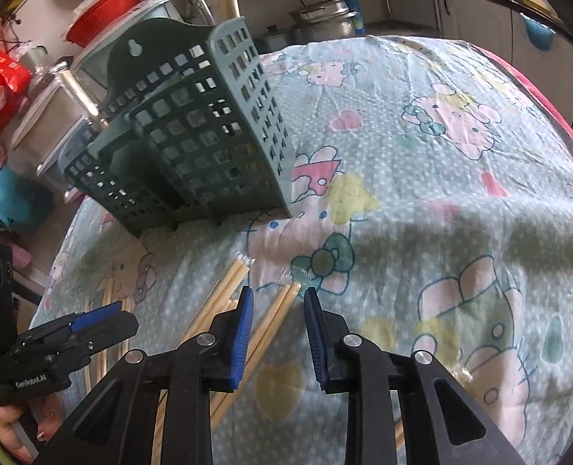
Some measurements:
Find the distance between point x=290, y=149 and the camera.
a) 18.2 cm
b) 9.1 cm
c) 36.5 cm
a
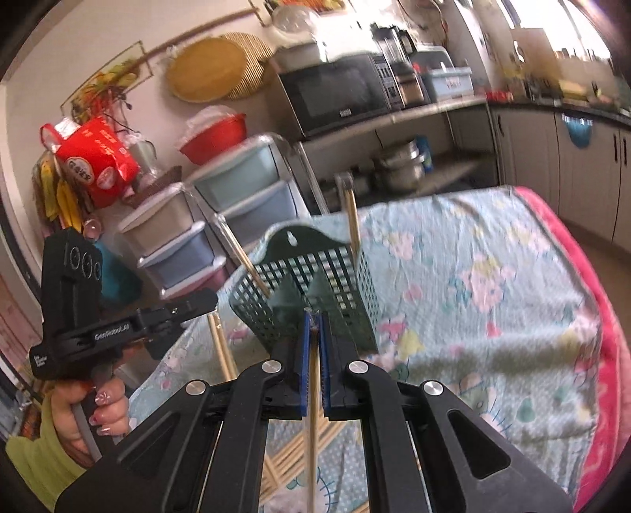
Find the distance between point x=240, y=328 and the camera.
a) 407.8 cm
b) 90.8 cm
c) 42.8 cm
d) 192.4 cm
c
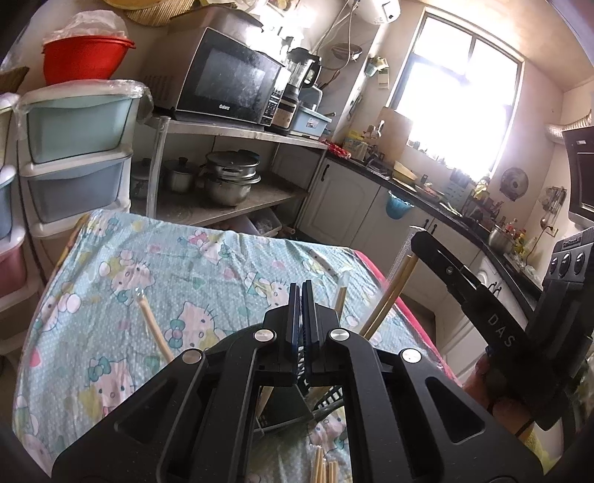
Find the distance between point x=288, y=39 and the camera.
a) 99.8 cm
b) 163.2 cm
c) 61.1 cm
d) 266.7 cm
a
